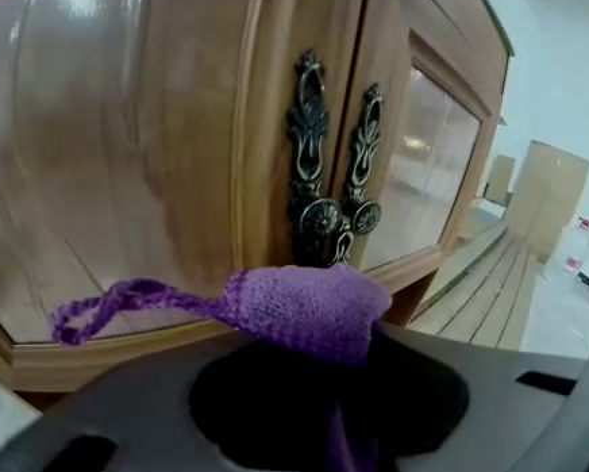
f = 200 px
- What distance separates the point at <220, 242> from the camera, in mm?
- The point at <220, 242> sits about 107 mm away.
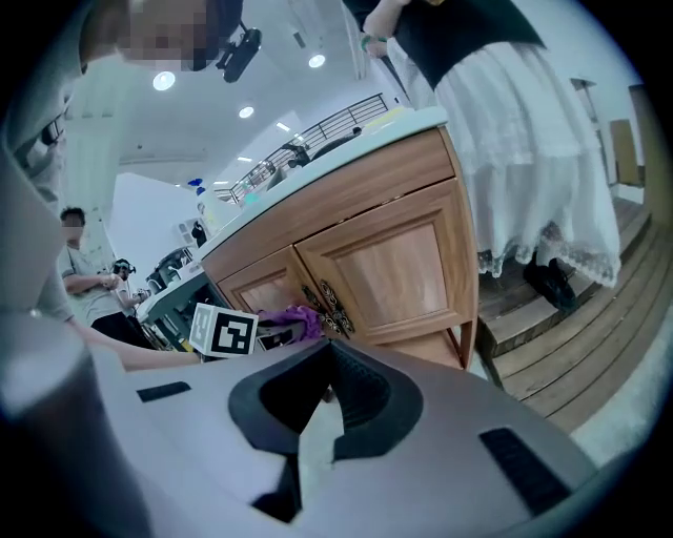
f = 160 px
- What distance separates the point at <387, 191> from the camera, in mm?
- The point at <387, 191> sits about 208 mm away.
